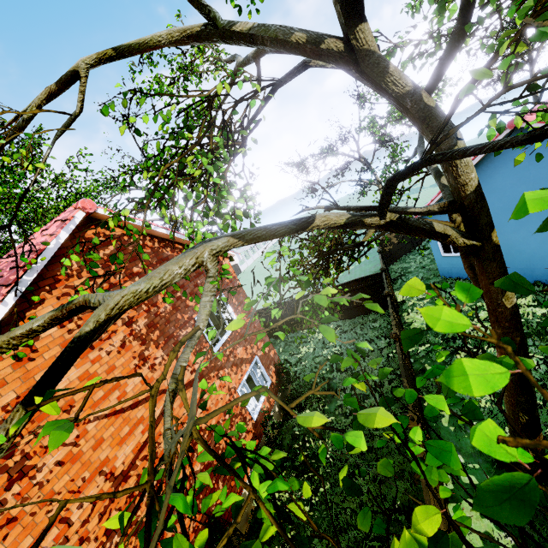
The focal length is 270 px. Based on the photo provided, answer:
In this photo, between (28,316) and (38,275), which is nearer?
(28,316)

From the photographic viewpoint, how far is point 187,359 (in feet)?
7.43

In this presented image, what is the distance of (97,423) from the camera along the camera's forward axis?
5.54 m

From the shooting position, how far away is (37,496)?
4461mm

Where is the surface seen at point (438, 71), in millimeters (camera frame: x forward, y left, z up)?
(3736, -2248, 2761)

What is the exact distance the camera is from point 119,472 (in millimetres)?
5602

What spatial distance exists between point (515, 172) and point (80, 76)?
14313mm

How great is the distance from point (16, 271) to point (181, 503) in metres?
5.59

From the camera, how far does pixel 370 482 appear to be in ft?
25.2

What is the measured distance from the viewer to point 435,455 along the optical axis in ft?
2.94

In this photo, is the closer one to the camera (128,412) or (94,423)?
(94,423)

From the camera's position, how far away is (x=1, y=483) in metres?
4.17

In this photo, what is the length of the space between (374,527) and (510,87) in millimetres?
2954

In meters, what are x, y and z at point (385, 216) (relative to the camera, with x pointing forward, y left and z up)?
(3.75, -1.53, 0.79)

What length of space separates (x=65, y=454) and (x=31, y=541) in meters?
1.13

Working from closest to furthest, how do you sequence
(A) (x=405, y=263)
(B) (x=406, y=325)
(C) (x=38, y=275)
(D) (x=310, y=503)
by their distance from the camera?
(C) (x=38, y=275) → (D) (x=310, y=503) → (B) (x=406, y=325) → (A) (x=405, y=263)

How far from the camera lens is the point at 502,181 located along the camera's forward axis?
37.2 ft

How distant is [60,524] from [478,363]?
273 inches

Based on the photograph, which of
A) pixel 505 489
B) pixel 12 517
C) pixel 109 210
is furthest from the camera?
pixel 109 210

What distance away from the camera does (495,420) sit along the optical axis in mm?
7613

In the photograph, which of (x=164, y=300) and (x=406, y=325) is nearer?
(x=164, y=300)

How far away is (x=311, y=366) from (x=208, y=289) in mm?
12445

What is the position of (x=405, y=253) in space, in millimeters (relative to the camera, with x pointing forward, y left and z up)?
(21688, -10403, 1593)
